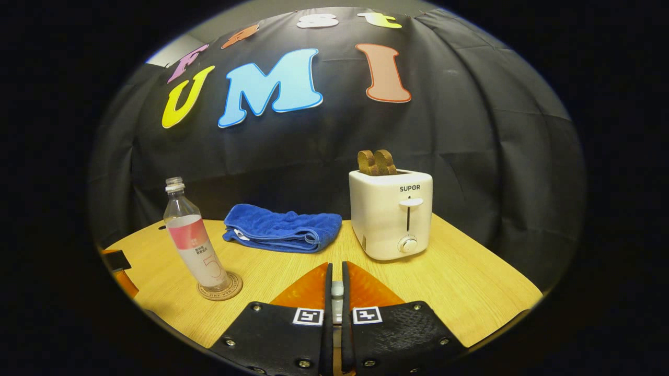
Which one is more in the foreground, the surface at (247, 292) or the teapot lid at pixel (337, 290)?
(1) the teapot lid at pixel (337, 290) (2) the surface at (247, 292)
Answer: (1) the teapot lid at pixel (337, 290)
Say the depth of the surface at (468, 134).
(1) 243 mm (2) 606 mm (3) 383 mm
Answer: (3) 383 mm
From this vantage point, how far off is the surface at (431, 166)?
(1) 477 mm (2) 274 mm (3) 833 mm
Answer: (1) 477 mm
Could you estimate how far the surface at (261, 284) is from the camera?
(1) 135 mm (2) 216 mm
Answer: (2) 216 mm
How far is the teapot lid at pixel (337, 290) located from the surface at (431, 166)?
(1) 528 mm (2) 1149 mm
Answer: (1) 528 mm
Is it the case that the surface at (469, 176) is closer to the camera than the surface at (322, 245)?
(1) Yes (2) No
Answer: (2) No
How far from the camera would you say the surface at (325, 238) is?
(1) 3459 mm (2) 335 mm (3) 730 mm (4) 1589 mm
Answer: (2) 335 mm
